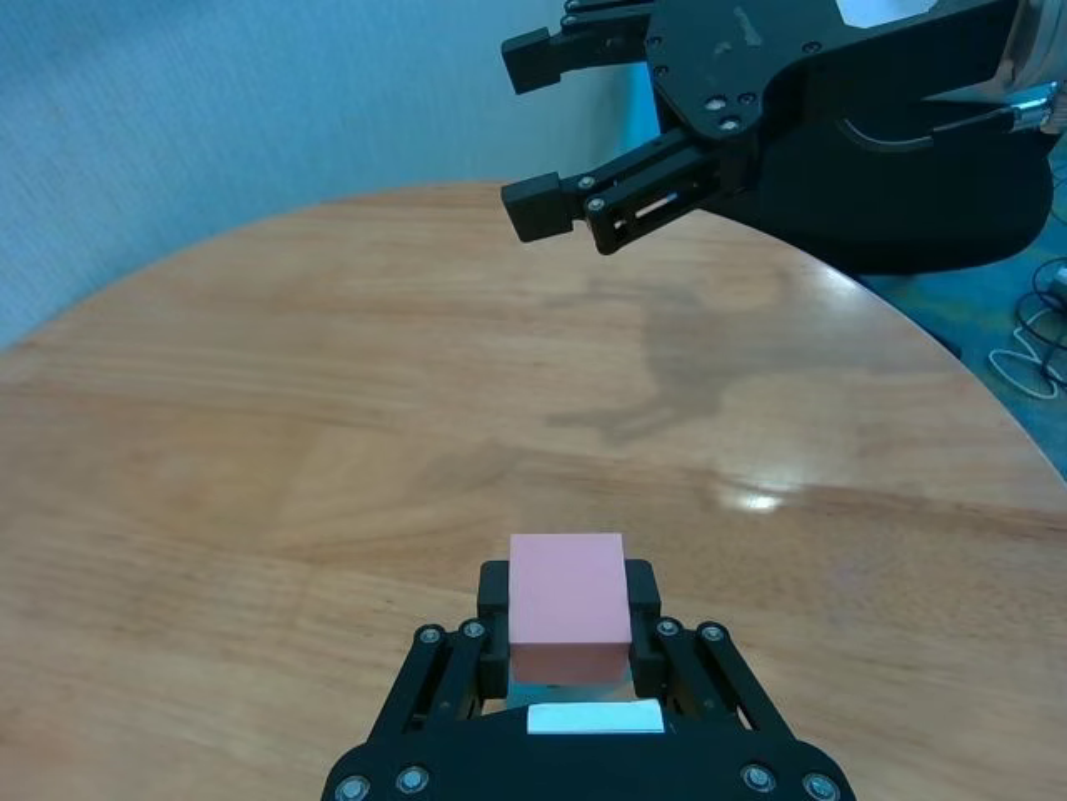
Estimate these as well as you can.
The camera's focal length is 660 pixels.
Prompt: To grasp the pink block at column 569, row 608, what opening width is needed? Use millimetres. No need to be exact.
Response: 29 mm.

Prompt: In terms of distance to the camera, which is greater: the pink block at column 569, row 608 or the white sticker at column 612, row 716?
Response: The pink block.

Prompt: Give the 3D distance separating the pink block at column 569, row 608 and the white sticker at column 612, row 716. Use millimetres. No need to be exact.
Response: 52 mm.

